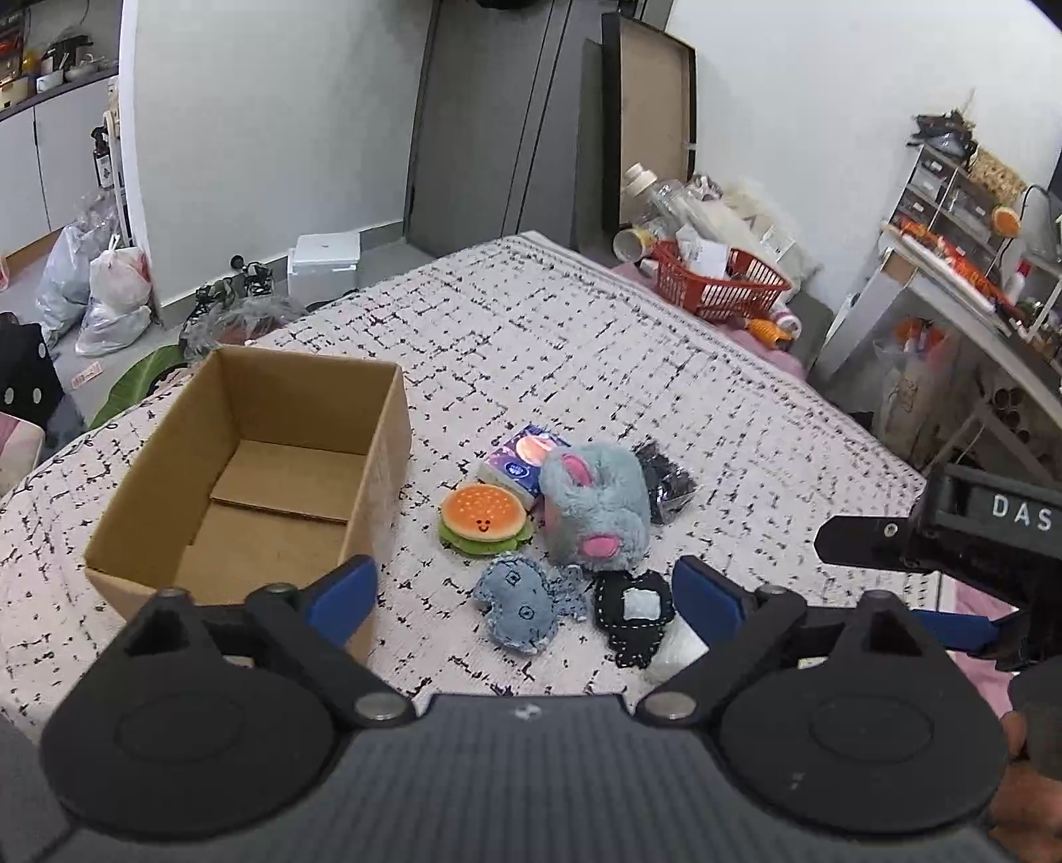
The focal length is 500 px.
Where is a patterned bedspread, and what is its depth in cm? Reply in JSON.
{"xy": [531, 318], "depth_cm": 55.0}
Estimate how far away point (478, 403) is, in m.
0.453
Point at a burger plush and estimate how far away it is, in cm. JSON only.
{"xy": [484, 518], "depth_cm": 32.8}
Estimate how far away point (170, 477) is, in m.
0.266
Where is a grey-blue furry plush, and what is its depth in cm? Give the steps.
Pixel: (593, 508)
Edge pixels: (543, 511), (648, 501)
Apparent span = √((648 − 543)² + (511 − 501)²) = 105 px
True span ≈ 7.0 cm
Depth = focal length × true span ÷ apparent span = 500 × 7.0 ÷ 105 = 33.3 cm
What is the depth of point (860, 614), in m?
0.076
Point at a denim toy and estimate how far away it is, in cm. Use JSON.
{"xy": [522, 601], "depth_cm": 28.8}
